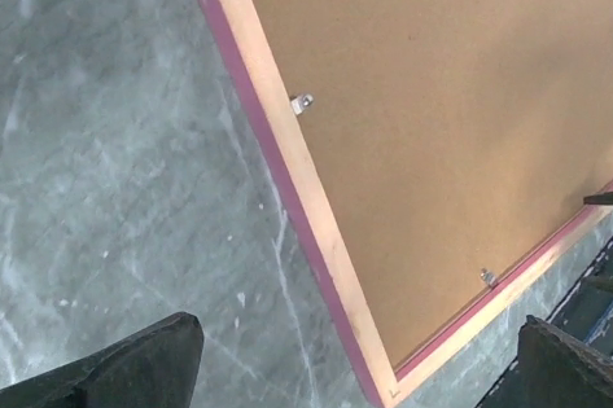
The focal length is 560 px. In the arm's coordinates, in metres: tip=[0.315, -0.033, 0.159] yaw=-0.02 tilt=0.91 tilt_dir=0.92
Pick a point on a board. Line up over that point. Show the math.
Board: at (463, 79)
Spot straight below the gripper: (175, 243)
Gap right in the image ≈ 0.185 m
Gap up in the image ≈ 0.089 m
Image right, in the arm's axes = (cos(yaw), sin(yaw)) = (cos(-0.02), sin(-0.02)) = (1.000, -0.020)
Image up, in the arm's axes = (-sin(yaw), cos(yaw)) = (0.020, 1.000)
Move = gap right × image right + gap up × image up = 0.185 × (1.000, -0.020) + 0.089 × (0.020, 1.000) = (0.187, 0.085) m
New position = tip + move = (0.315, -0.033) + (0.187, 0.085) = (0.502, 0.052) m
Distance to move = √(0.187² + 0.085²) = 0.205 m
Lined up before moving (within 0.02 m)? 0.205 ≥ 0.02, so no
